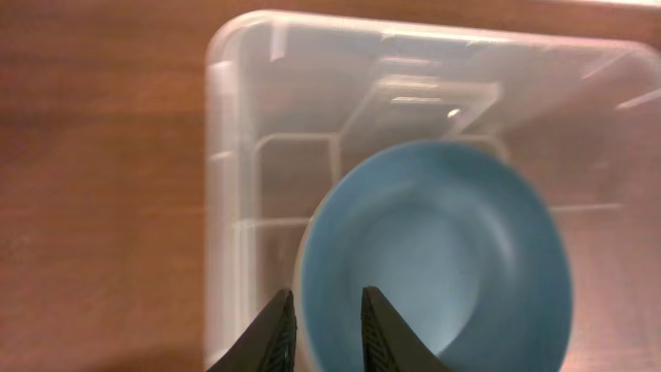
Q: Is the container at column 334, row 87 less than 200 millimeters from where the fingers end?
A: yes
